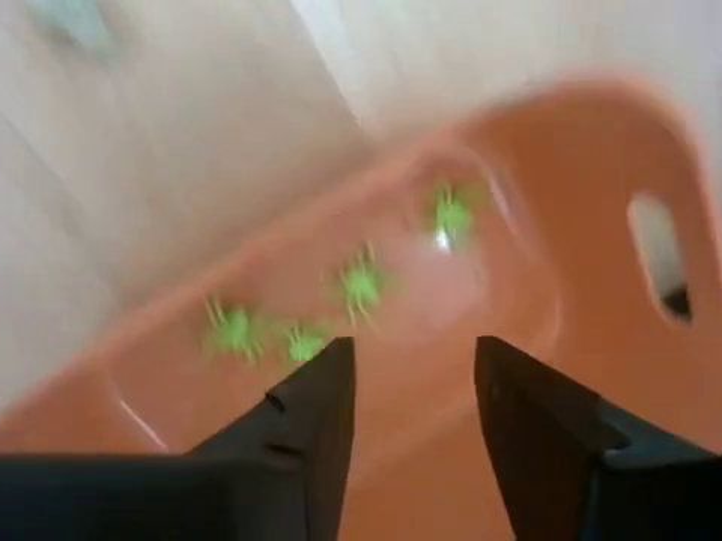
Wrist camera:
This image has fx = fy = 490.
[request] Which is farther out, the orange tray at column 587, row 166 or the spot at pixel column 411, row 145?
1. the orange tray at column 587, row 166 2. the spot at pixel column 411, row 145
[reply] 2
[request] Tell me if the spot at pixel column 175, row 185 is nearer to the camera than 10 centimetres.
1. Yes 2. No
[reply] 2
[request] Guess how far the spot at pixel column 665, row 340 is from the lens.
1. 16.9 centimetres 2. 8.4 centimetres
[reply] 1
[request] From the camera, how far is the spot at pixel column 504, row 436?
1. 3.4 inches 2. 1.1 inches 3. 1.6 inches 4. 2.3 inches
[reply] 1
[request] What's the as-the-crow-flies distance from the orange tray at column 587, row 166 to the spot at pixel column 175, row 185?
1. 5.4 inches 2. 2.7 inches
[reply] 1
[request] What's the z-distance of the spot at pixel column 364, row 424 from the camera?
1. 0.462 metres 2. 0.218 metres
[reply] 2
